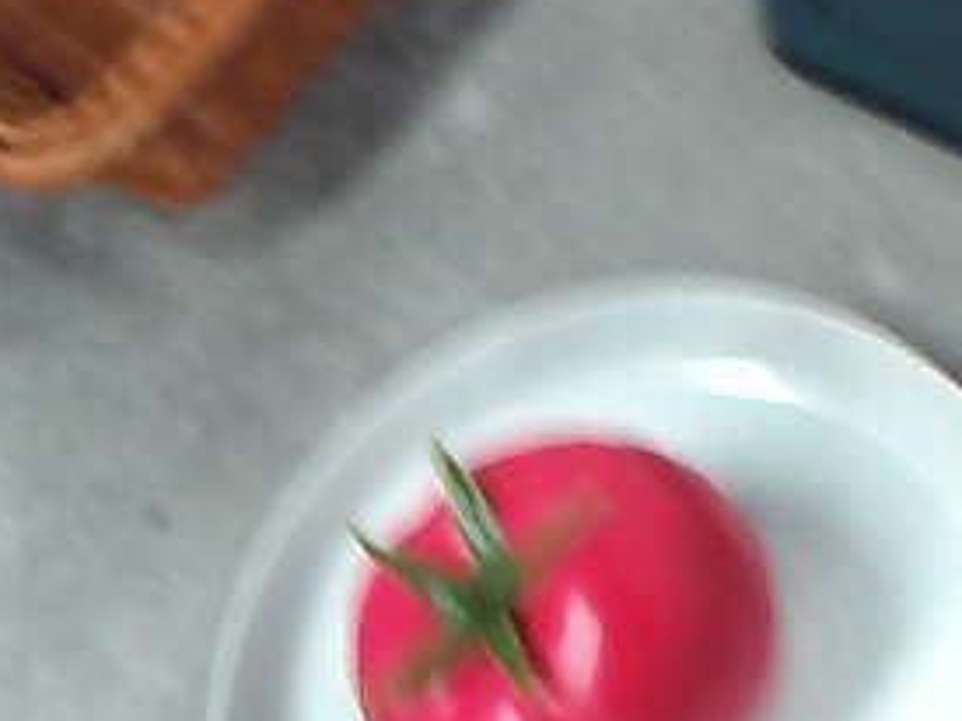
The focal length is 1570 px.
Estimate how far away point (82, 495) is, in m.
0.416
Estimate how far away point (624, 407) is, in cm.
36.2
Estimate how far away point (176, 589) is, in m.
0.394
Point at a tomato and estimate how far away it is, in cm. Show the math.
Pixel: (564, 621)
Endpoints: (355, 633), (774, 633)
Size in the image = 774 - 355 = 419 px
Actual size ~ 7.9 cm
Distance = focal length * actual size / size in the image = 1570 * 7.9 / 419 = 29.6 cm
